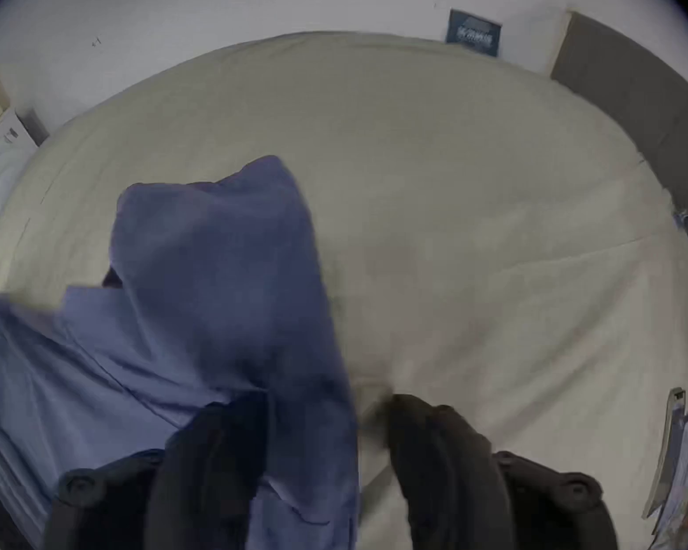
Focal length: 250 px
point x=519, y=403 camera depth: 4in
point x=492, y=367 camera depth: 4in
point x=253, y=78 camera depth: 10in
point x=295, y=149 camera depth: 6in
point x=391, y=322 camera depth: 4in
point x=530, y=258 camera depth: 5in
